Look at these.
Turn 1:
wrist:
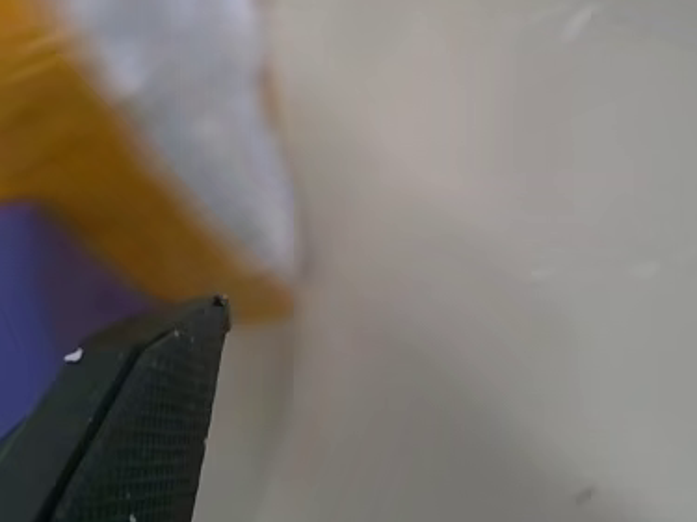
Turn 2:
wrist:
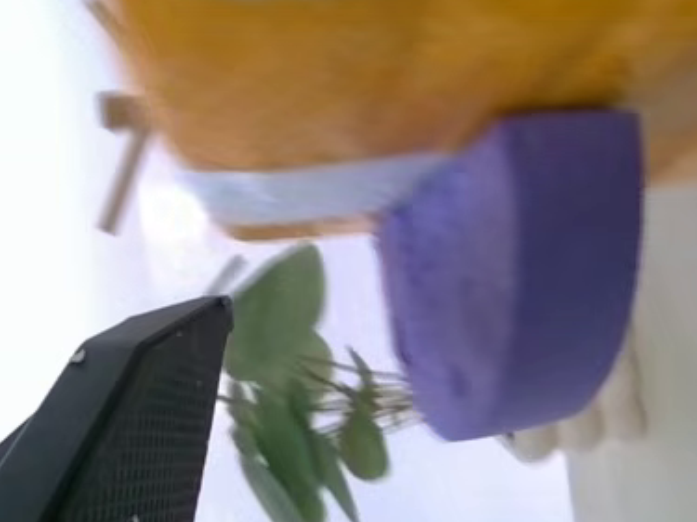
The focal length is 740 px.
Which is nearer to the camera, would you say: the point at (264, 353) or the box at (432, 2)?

The box at (432, 2).

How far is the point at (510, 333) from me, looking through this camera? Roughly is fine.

9 centimeters.

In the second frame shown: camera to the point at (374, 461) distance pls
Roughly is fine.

41 centimeters.

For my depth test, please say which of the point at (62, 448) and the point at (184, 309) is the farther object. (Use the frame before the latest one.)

The point at (184, 309).

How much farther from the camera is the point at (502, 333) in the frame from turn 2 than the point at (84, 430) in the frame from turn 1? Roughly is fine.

3 centimeters.

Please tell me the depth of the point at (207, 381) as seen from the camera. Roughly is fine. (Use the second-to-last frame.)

10 centimeters.

